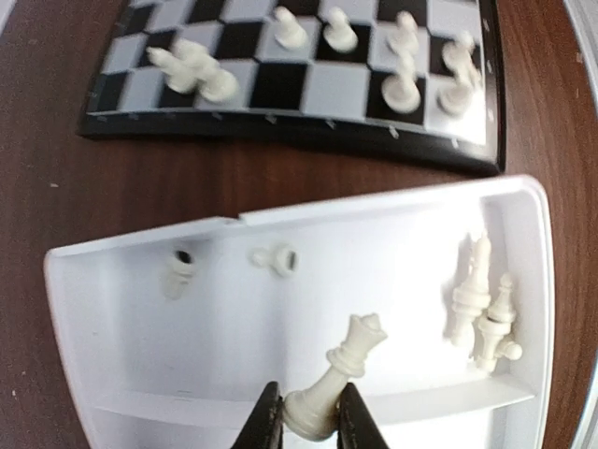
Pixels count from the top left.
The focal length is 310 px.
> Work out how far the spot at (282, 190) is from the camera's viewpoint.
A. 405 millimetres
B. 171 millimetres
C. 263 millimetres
B
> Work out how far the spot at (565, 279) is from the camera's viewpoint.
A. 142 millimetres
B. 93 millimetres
A
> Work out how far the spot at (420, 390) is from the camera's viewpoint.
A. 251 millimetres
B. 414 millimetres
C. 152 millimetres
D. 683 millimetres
C
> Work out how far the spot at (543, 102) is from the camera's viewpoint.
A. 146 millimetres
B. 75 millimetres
A
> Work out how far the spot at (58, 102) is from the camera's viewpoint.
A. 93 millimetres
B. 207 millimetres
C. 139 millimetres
B
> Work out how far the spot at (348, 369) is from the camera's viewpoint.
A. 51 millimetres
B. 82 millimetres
B
